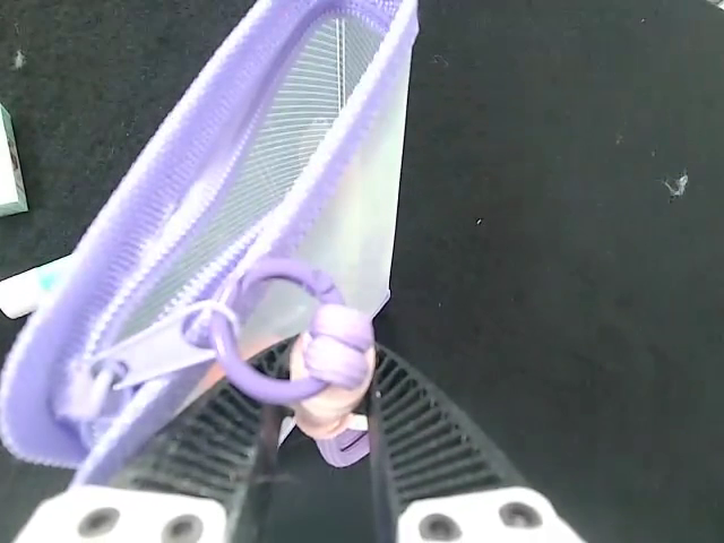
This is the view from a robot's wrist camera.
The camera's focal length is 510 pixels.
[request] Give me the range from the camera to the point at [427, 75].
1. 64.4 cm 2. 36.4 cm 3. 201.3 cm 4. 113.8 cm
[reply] 2
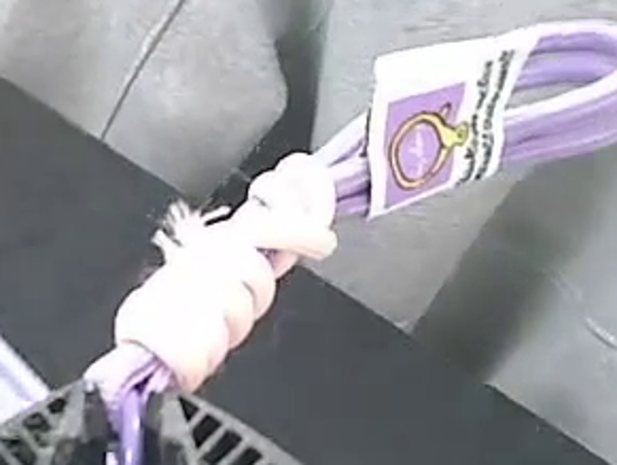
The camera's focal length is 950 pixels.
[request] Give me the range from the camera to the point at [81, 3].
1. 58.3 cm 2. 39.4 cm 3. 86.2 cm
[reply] 1
